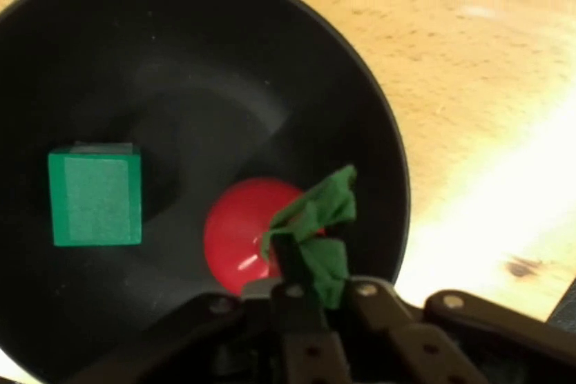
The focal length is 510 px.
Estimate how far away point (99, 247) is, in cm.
24.8
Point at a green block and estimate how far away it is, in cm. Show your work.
Location: (94, 170)
Endpoints: (50, 195), (140, 194)
Size in pixels = √((140 - 50)² + (195 - 194)²) = 90 px
True size ≈ 3.7 cm
Distance = focal length · true size / size in pixels = 510 · 3.7 / 90 = 21.0 cm
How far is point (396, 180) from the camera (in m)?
0.171
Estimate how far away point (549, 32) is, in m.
0.210
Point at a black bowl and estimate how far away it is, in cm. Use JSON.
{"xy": [228, 83], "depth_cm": 22.1}
